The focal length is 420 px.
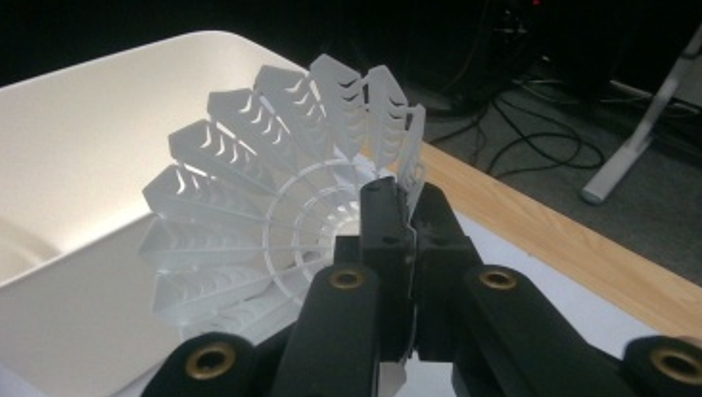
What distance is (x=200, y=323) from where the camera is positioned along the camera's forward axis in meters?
0.140

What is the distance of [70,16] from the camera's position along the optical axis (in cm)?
97.1

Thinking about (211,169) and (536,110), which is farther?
(536,110)

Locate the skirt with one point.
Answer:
(267, 221)

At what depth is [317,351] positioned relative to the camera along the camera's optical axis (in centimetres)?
5.7

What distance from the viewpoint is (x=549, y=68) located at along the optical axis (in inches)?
76.76

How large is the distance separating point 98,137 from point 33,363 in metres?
0.197

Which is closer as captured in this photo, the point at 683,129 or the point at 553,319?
the point at 553,319

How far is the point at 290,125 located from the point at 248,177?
0.025 meters

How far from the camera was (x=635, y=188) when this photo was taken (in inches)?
54.80

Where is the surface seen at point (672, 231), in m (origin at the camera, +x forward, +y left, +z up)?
(1.260, -0.986, -0.100)

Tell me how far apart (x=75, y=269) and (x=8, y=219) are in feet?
0.642

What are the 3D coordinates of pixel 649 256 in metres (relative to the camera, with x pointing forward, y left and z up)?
(1.192, -0.864, -0.167)

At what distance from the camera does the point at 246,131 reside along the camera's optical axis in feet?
0.501

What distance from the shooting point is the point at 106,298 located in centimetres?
22.7

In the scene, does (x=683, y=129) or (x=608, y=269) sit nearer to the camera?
(x=608, y=269)

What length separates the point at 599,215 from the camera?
4.281ft

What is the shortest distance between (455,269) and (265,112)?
0.335ft
